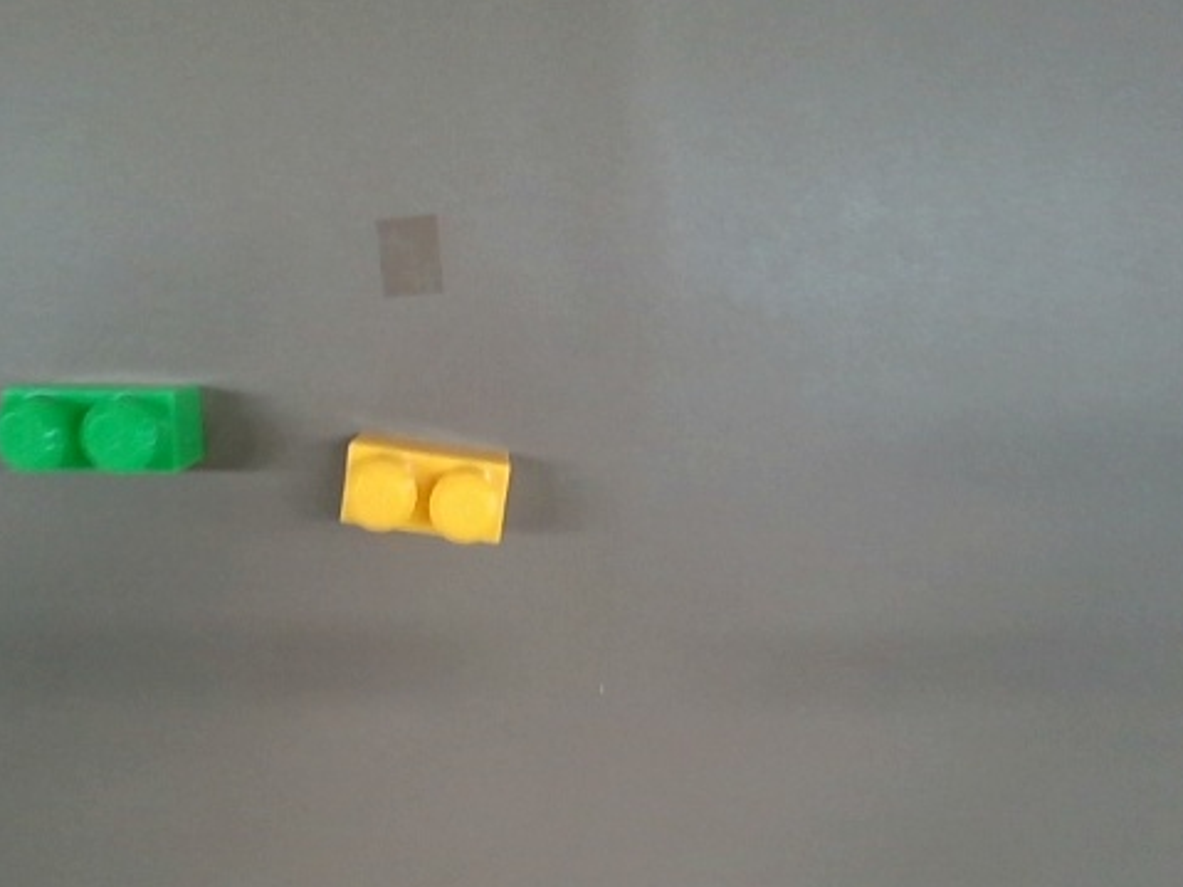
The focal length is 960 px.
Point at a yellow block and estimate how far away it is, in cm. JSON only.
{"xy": [406, 485], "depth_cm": 35.1}
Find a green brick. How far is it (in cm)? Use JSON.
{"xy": [50, 428], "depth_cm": 33.7}
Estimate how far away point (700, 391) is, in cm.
39.8
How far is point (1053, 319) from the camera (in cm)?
39.8
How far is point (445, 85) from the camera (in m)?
0.36
